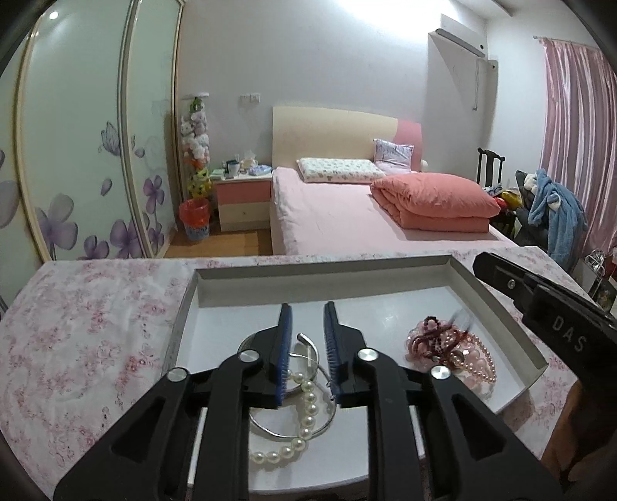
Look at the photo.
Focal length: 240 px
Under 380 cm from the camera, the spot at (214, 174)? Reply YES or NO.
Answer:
YES
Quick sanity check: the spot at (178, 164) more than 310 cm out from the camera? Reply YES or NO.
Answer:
NO
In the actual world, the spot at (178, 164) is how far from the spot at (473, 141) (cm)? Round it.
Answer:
330 cm
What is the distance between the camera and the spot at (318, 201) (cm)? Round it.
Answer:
138 cm
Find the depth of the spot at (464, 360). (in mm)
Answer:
170 mm
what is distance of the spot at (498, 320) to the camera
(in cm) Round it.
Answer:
20 cm
